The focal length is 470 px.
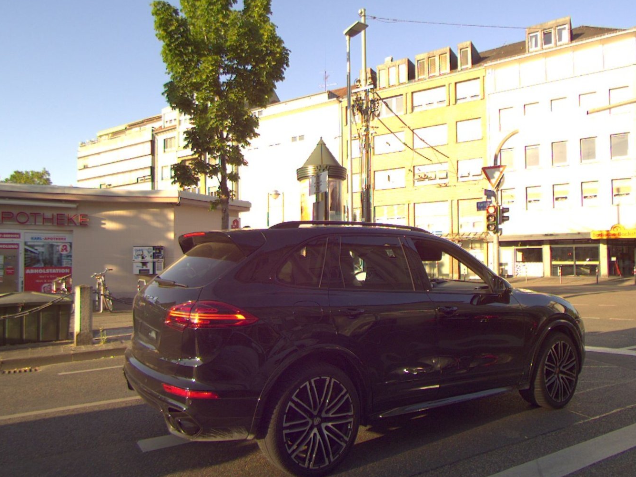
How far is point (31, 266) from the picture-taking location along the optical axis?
1632cm

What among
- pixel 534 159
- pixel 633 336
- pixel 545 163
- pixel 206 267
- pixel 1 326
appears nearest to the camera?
pixel 206 267

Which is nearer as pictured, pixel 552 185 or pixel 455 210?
pixel 552 185

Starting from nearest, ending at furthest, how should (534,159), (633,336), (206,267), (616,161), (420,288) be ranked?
(206,267) → (420,288) → (633,336) → (616,161) → (534,159)

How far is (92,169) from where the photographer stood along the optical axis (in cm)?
6596

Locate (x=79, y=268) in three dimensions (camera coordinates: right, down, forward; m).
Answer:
(-8.89, 1.08, 17.02)

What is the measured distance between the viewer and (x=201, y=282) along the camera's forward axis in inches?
119

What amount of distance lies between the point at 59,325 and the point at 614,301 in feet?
50.3

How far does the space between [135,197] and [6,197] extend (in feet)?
13.8

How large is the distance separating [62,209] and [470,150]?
31571 millimetres

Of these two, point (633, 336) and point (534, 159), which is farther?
point (534, 159)

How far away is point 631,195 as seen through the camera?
33139 mm

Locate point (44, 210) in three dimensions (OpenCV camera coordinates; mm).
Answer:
(-9914, -970, 16533)

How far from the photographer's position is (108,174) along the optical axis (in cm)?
6368

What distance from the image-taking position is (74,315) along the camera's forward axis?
8108 mm

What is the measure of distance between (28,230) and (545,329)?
17.1 meters

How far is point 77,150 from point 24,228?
58.7 m

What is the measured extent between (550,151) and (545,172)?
4.97 ft

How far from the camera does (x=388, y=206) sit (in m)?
42.8

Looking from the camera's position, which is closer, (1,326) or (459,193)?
(1,326)

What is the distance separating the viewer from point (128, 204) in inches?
699

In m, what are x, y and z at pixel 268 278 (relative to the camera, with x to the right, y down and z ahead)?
(-0.33, 0.25, 3.06)

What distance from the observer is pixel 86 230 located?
56.4 feet
